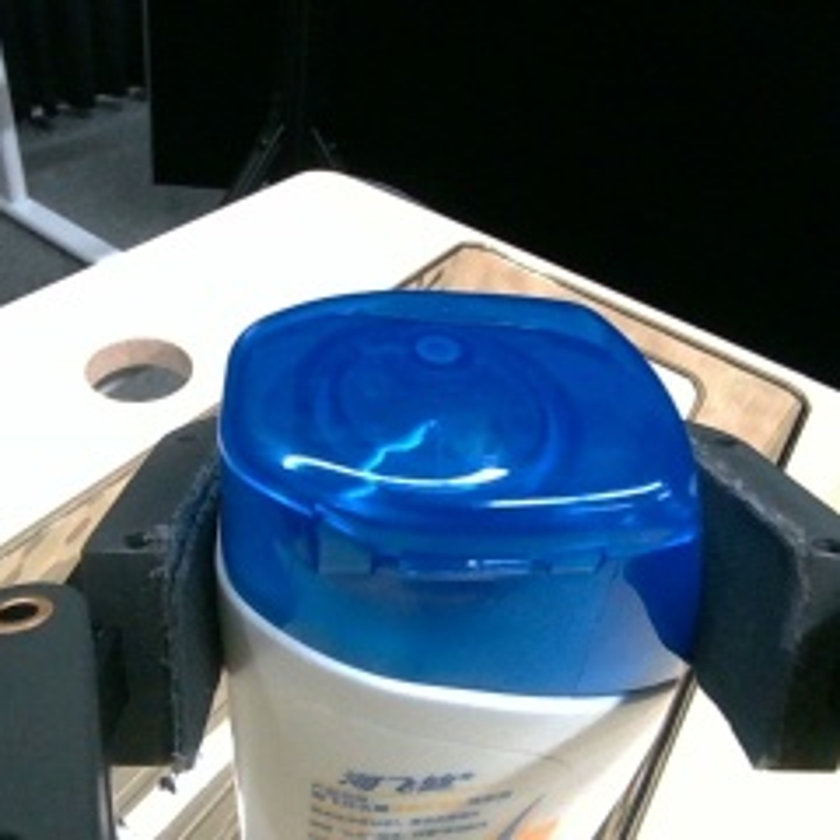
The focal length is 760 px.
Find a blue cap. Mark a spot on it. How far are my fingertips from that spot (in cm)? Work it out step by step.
Where the fingertips would meet: at (443, 470), depth ~ 11.4 cm
Blue cap: at (463, 526), depth ~ 6.9 cm
Forward = object depth - fingertip depth = 6.9 - 11.4 = -4.5 cm
Right of the fingertips ~ -0.2 cm
Down from the fingertips ~ 0.2 cm
Total distance = sqrt(forward**2 + right**2 + down**2) = sqrt((-4.5)**2 + (-0.2)**2 + 0.2**2) = 4.5 cm
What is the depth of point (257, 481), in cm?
7.2
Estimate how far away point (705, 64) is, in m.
0.829
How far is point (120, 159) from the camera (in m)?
1.918
